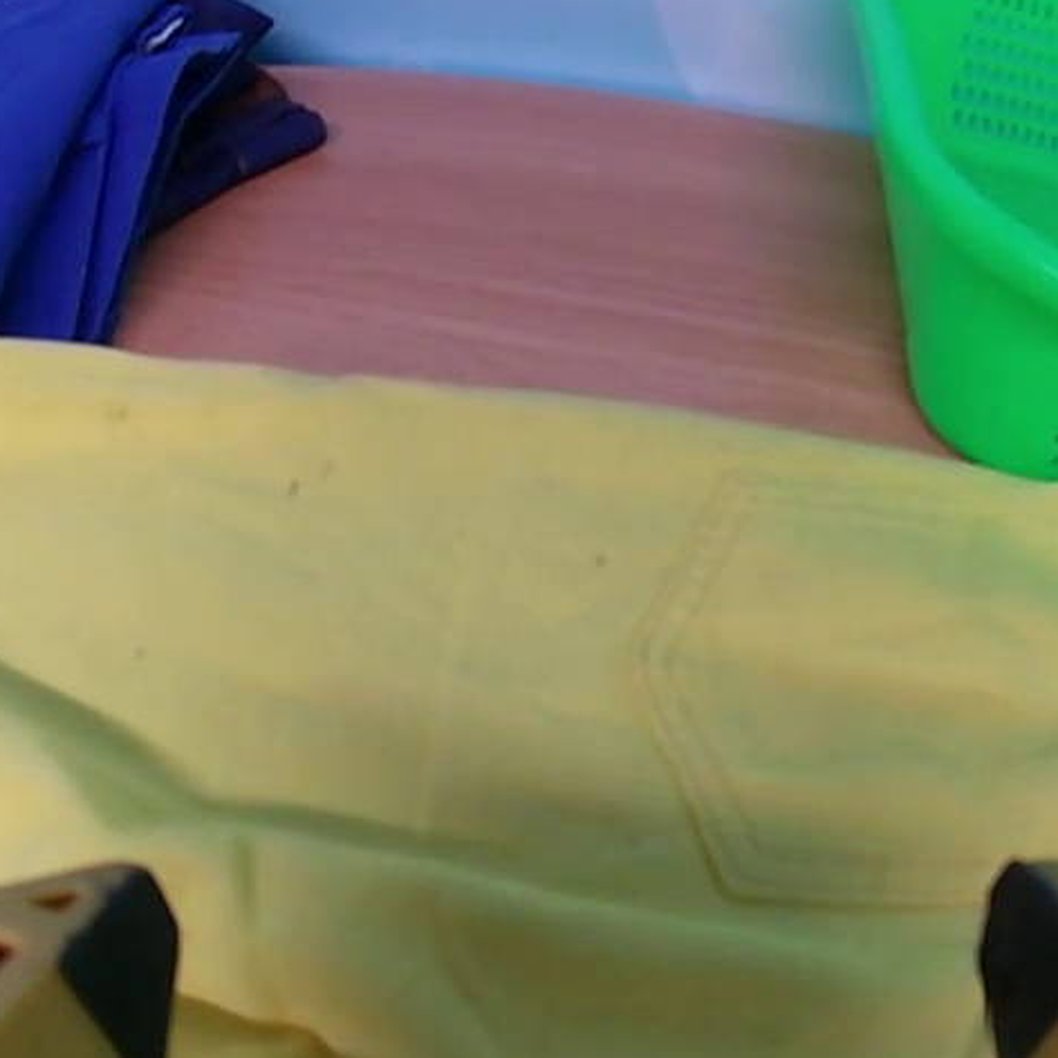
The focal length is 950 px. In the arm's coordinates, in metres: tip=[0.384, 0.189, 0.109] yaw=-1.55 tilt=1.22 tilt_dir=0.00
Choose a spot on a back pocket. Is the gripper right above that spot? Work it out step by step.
Back pocket: pixel (893, 689)
Going straight down, the gripper lands at: (562, 1032)
Offset right in the image ≈ 0.078 m
Offset up in the image ≈ 0.078 m
Image right, in the arm's axes = (cos(yaw), sin(yaw)) = (cos(-1.55), sin(-1.55)) = (0.021, -1.000)
Image up, in the arm's axes = (-sin(yaw), cos(yaw)) = (1.000, 0.021)
Move = offset right × image right + offset up × image up = 0.078 × (0.021, -1.000) + 0.078 × (1.000, 0.021) = (0.080, -0.076) m
New position = tip + move = (0.384, 0.189) + (0.080, -0.076) = (0.464, 0.113) m
Distance to move = √(0.080² + (-0.076)²) = 0.110 m
Lined up (within 0.02 m)? 0.110 ≥ 0.02, so no
